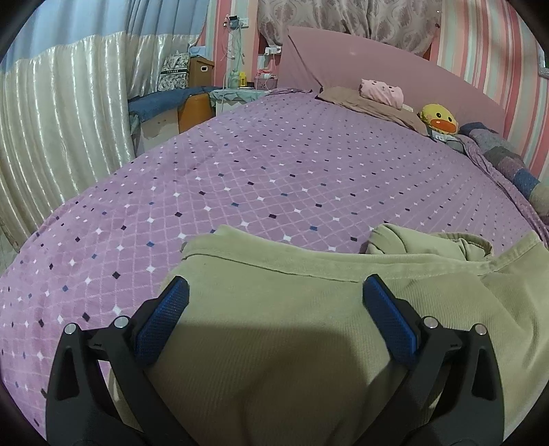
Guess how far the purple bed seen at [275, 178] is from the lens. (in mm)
Somewhere near 307 mm.
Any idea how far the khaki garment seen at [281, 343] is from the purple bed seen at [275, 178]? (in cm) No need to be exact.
I'd say 24 cm.
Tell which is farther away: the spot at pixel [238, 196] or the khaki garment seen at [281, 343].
I think the spot at pixel [238, 196].
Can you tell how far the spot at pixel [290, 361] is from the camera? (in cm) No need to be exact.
Maybe 9 cm.
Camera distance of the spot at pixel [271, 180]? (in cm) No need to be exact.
Its depth is about 30 cm.
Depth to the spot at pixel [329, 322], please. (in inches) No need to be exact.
4 in, roughly.
